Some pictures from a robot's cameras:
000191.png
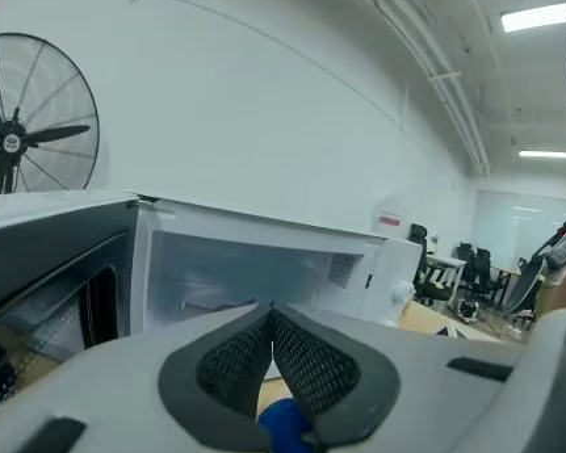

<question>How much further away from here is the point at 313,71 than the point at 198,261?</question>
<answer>It's 30.8 in farther away.</answer>
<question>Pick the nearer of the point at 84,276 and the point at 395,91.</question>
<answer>The point at 84,276, by the look of it.</answer>
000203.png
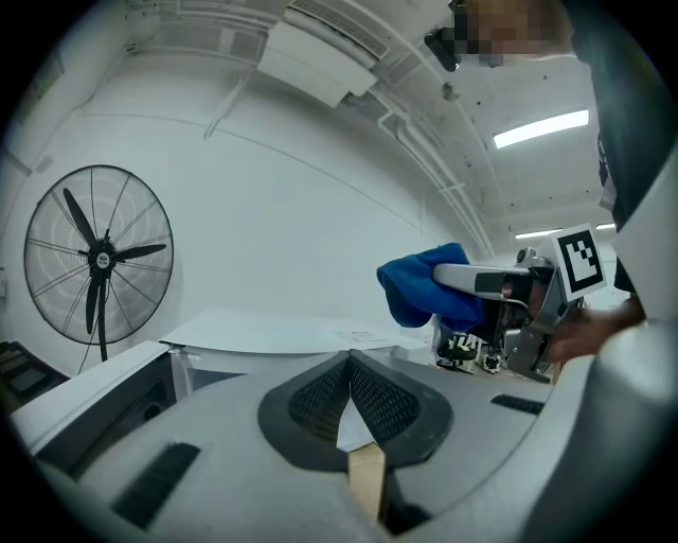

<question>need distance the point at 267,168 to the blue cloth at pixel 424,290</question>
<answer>Somewhere around 54.0 in.</answer>
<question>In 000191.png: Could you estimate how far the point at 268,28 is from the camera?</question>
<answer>38.7 in.</answer>
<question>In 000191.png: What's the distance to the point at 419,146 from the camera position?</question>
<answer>Looks like 84.8 in.</answer>
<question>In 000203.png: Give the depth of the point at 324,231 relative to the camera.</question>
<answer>Depth: 51.2 in.</answer>
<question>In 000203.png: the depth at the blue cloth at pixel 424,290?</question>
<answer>The camera is 6.6 in from the blue cloth at pixel 424,290.</answer>
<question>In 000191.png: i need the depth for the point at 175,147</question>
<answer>Its depth is about 36.1 in.</answer>
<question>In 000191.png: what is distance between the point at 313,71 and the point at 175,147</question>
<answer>I get 45.2 in.</answer>
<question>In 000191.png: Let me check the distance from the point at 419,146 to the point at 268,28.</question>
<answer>About 86.6 in.</answer>
